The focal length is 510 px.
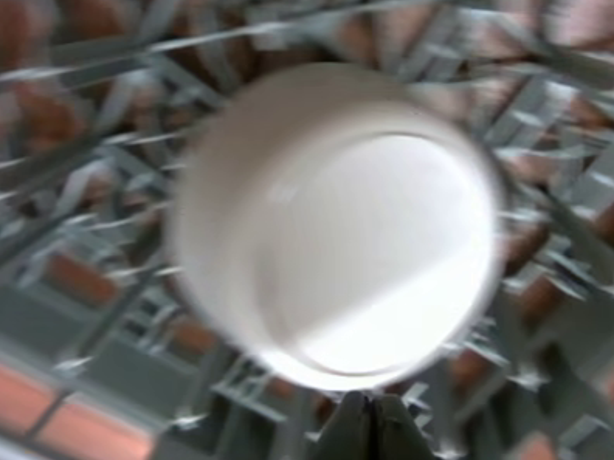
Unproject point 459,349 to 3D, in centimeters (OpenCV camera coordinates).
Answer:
(9.1, 7.1, 29.0)

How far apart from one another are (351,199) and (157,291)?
0.590 ft

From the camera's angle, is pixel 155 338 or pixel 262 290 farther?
pixel 155 338

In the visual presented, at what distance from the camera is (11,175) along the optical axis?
0.676ft

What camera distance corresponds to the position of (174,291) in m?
0.299

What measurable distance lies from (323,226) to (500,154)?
0.430 feet

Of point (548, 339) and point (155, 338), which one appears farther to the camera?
point (155, 338)

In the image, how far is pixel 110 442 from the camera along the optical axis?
0.346m

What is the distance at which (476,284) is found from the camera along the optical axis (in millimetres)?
161

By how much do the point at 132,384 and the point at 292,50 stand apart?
199 mm

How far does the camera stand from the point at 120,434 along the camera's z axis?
342mm

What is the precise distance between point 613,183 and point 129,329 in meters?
0.282

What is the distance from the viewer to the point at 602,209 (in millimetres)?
245

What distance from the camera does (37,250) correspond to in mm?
266

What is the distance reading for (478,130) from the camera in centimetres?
24.2

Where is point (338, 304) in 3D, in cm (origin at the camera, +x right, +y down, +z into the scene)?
(1.0, 2.3, 15.7)

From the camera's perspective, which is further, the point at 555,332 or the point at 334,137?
the point at 555,332

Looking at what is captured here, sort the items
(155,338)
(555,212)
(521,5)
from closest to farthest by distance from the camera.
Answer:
1. (521,5)
2. (555,212)
3. (155,338)

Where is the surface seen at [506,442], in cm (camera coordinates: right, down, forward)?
(11.0, 11.8, 26.4)

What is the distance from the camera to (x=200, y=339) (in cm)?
31.9

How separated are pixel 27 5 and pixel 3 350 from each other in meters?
0.166

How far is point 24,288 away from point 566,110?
30.5 cm

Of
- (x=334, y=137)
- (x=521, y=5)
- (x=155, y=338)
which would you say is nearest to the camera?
(x=334, y=137)
